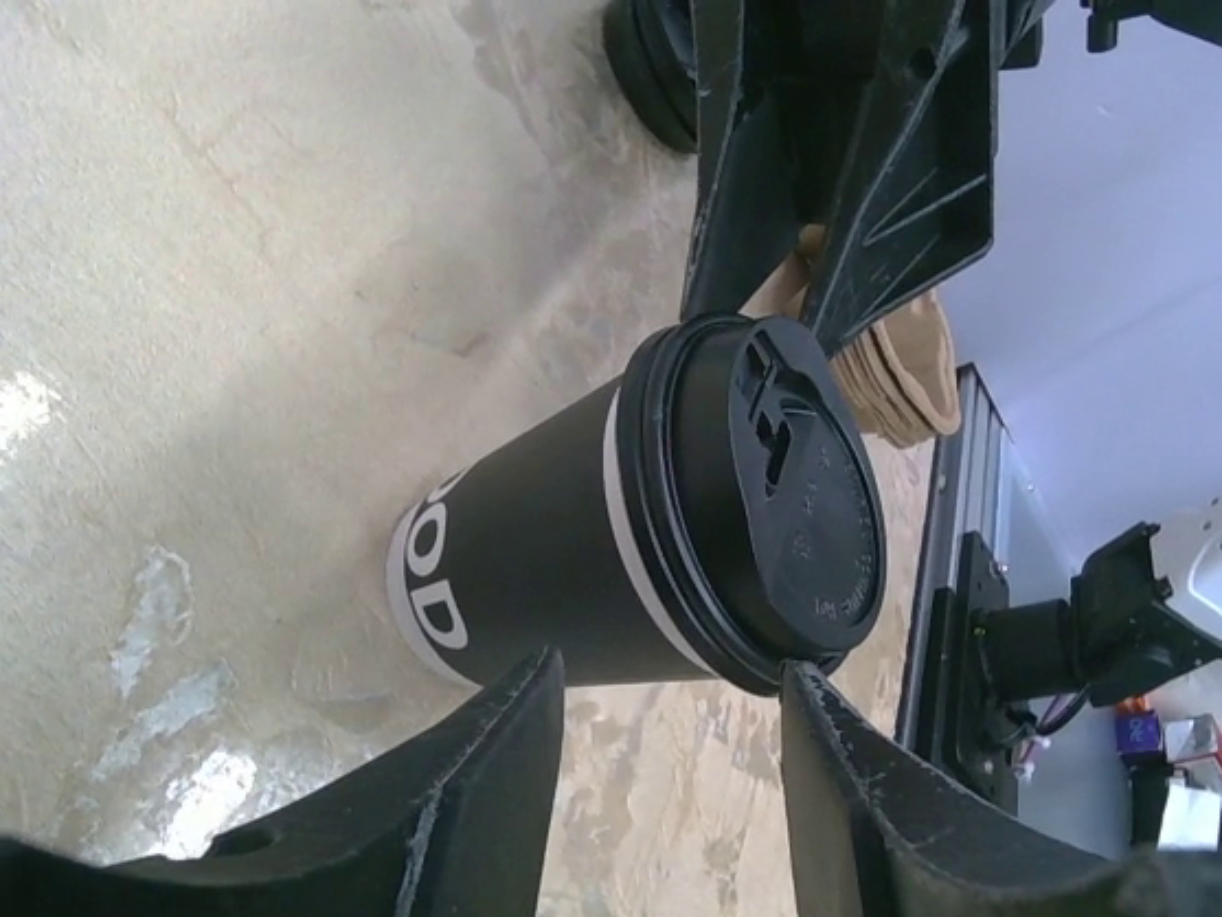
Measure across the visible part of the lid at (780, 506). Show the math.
True span ~ 7.3 cm
Edges: (728, 325), (823, 656)
Apparent span = sqrt((823 - 728)**2 + (656 - 325)**2) = 344 px
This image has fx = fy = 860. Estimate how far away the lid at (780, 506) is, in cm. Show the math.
Distance = focal length * true span / apparent span = 860 * 7.3 / 344 = 18.2 cm
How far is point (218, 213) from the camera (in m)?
0.222
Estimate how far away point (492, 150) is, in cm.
31.6
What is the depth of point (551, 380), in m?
0.313
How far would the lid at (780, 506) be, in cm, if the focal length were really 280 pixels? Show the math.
Distance = focal length * true span / apparent span = 280 * 7.3 / 344 = 5.9 cm
